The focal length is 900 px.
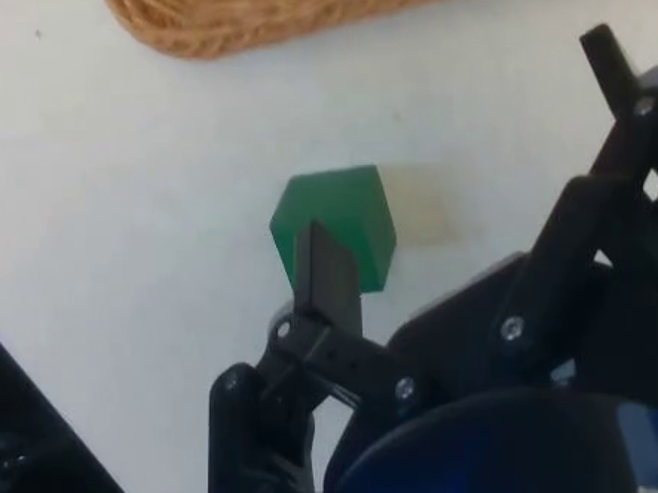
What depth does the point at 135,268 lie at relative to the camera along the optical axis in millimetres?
560

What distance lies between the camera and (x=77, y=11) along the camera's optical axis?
1.532 feet

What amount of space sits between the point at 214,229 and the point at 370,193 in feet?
0.37

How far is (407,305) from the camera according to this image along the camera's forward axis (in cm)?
53.1

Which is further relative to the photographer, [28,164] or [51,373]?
[51,373]

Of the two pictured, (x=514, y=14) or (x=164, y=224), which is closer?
(x=514, y=14)

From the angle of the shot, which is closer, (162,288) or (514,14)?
(514,14)

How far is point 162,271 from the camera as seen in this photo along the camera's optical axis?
55.7 centimetres

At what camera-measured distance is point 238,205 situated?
516 millimetres

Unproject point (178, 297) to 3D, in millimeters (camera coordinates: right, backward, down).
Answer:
(-94, -566, 32)

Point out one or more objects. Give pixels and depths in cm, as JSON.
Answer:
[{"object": "green cube", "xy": [343, 214], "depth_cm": 44.3}]

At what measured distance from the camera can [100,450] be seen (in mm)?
674

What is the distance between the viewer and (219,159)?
0.50m

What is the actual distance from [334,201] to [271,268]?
3.75 inches

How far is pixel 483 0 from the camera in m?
0.42

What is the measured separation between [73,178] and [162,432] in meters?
0.21

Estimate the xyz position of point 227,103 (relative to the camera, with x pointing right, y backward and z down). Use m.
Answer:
(-0.053, -0.478, -0.075)

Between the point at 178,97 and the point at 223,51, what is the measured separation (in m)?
0.09
